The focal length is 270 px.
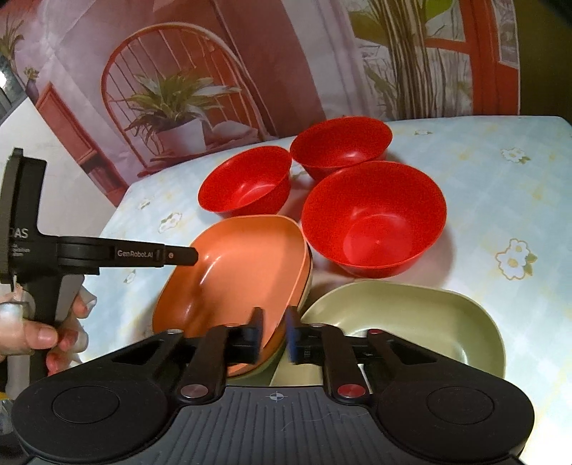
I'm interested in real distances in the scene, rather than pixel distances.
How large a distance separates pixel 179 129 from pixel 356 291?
1.829 ft

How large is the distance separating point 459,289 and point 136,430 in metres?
0.219

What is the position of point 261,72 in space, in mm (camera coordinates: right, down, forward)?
(-26, -320, 406)

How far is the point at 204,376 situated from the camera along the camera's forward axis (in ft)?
0.203

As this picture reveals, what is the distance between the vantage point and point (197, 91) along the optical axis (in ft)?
1.503

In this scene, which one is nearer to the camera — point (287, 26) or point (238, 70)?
point (287, 26)

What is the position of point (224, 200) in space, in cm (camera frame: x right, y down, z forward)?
(-6.4, -6.1, 32.6)

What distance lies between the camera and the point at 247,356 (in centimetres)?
9.2

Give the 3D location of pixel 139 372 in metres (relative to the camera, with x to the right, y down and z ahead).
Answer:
(-0.036, 0.032, 0.058)

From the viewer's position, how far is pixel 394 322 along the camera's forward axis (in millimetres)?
172

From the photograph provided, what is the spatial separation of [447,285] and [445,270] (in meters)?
0.014

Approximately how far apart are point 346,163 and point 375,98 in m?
0.195

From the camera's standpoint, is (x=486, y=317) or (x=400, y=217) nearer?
(x=486, y=317)

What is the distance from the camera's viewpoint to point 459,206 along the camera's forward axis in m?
0.218

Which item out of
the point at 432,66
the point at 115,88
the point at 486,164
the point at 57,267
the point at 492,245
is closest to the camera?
the point at 57,267

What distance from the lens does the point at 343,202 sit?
0.241 meters

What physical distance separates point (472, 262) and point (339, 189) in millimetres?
137

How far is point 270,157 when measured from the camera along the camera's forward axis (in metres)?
0.312

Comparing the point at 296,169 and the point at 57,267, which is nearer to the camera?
the point at 57,267

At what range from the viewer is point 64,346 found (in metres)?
0.136

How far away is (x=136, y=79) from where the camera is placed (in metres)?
0.444

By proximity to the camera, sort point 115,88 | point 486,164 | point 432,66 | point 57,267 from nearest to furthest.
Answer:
point 57,267 < point 486,164 < point 432,66 < point 115,88

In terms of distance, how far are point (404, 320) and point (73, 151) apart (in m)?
1.012
